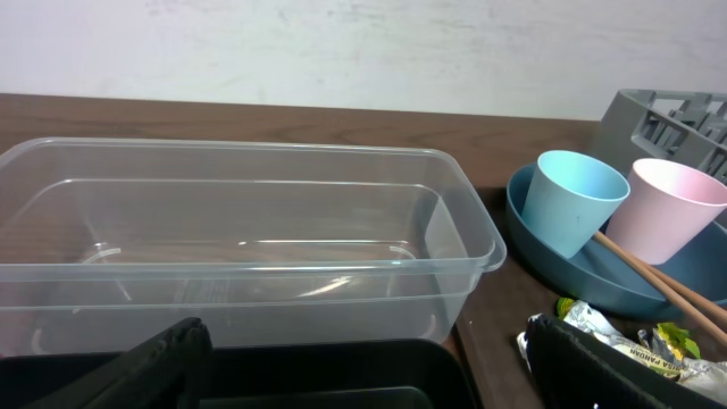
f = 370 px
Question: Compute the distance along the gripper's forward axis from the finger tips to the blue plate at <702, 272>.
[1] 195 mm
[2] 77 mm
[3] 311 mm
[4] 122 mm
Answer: 1

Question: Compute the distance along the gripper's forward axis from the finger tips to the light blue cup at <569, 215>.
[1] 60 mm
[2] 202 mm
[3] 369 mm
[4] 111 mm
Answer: 2

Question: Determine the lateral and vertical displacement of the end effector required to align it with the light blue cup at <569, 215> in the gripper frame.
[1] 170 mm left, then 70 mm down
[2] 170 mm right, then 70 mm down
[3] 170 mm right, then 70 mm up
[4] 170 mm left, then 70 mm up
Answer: 2

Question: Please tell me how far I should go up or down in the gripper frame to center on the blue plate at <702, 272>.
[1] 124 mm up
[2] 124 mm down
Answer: 2

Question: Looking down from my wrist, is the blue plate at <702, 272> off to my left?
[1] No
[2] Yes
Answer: 1

